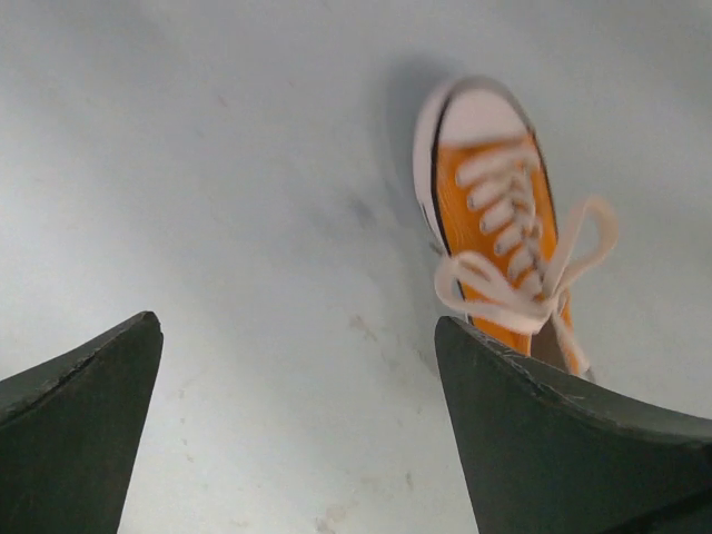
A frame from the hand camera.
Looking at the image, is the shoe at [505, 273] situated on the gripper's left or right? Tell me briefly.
Hmm, right.

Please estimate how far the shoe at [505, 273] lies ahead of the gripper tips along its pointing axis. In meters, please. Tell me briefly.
Roughly 0.108 m ahead of the tips.

